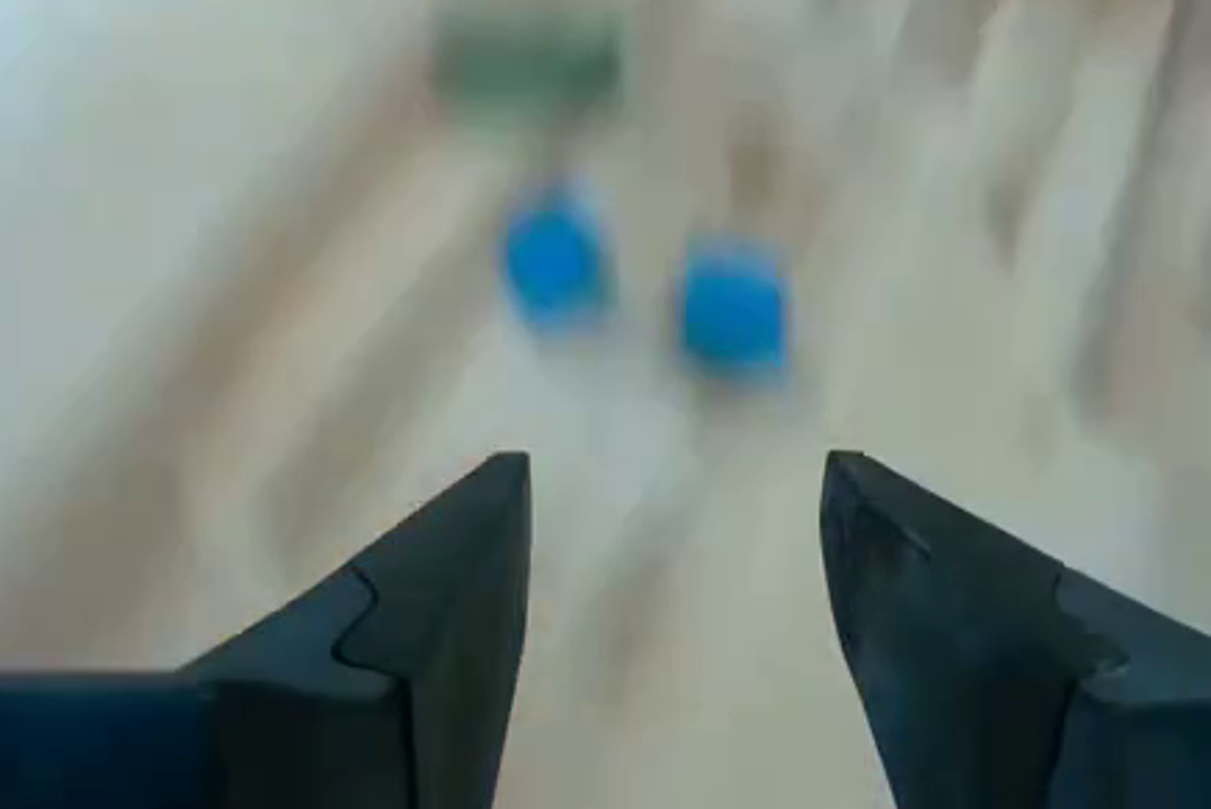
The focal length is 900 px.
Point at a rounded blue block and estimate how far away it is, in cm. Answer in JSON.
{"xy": [737, 301], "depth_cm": 32.4}
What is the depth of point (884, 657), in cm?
8.8
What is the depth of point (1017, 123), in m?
0.42
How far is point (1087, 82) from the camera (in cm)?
44.8
